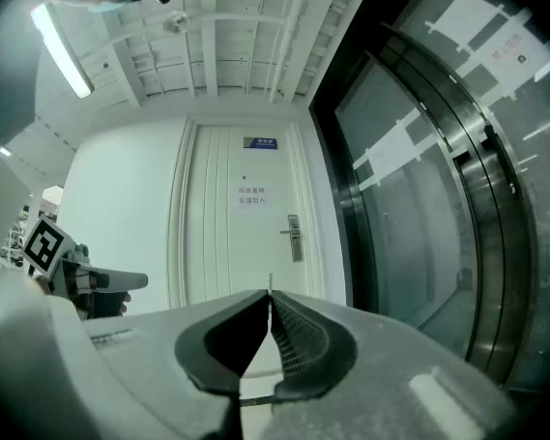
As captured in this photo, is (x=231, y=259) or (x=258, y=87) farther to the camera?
(x=258, y=87)

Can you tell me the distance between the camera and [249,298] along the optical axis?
9.2 centimetres

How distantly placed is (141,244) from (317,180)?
4.449ft

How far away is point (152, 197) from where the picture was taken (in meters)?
0.82

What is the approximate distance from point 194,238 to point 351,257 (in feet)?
3.56

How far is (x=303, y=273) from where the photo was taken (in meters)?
0.99

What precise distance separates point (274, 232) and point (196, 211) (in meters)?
0.56

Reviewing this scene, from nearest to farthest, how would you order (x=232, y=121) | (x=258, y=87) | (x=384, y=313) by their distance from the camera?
1. (x=384, y=313)
2. (x=232, y=121)
3. (x=258, y=87)

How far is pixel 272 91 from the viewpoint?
1119 mm

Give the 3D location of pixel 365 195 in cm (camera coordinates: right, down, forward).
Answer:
(63.9, -16.5, 92.3)

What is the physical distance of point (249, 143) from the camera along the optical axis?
1086 mm

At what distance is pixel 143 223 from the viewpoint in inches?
30.63

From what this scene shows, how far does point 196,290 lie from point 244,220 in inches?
22.50

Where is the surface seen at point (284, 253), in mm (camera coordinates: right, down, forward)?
(67, 233, 988)

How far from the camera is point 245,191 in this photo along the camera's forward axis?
1.01m

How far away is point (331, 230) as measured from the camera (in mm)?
1044

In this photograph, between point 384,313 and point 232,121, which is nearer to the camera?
point 384,313

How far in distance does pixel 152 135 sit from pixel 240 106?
82.5 cm

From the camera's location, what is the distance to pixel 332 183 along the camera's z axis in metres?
1.09

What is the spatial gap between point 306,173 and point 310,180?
61 millimetres

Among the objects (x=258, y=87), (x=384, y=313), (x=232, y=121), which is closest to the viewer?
(x=384, y=313)

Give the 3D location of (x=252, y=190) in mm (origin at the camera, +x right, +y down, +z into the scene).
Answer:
(-160, -209, 1023)

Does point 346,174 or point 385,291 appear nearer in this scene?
point 385,291
